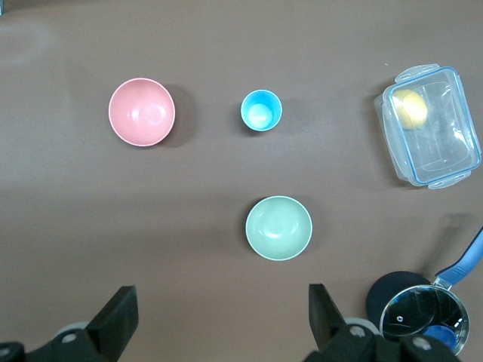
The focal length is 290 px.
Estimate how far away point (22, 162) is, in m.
0.647
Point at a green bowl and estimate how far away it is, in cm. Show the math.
Pixel: (279, 222)
Opposite edges: (247, 217), (309, 238)
Apparent span = sqrt((309 - 247)**2 + (238 - 217)**2) = 65 px
Actual span ~ 13.9 cm
Depth = focal length * actual span / apparent span = 290 * 13.9 / 65 = 62.0 cm
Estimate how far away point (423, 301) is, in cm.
55.9
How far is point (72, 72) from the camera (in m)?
0.625
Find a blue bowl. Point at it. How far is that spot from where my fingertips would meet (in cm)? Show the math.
Where the fingertips would meet: pixel (224, 288), depth ~ 16.4 cm
Blue bowl: pixel (262, 105), depth ~ 61.1 cm
Forward = object depth - fingertip depth = 61.1 - 16.4 = 44.7 cm
Right of the fingertips ~ 5.0 cm
Down from the fingertips ~ -22.1 cm
Distance = sqrt(forward**2 + right**2 + down**2) = sqrt(44.7**2 + 5.0**2 + (-22.1)**2) = 50.1 cm
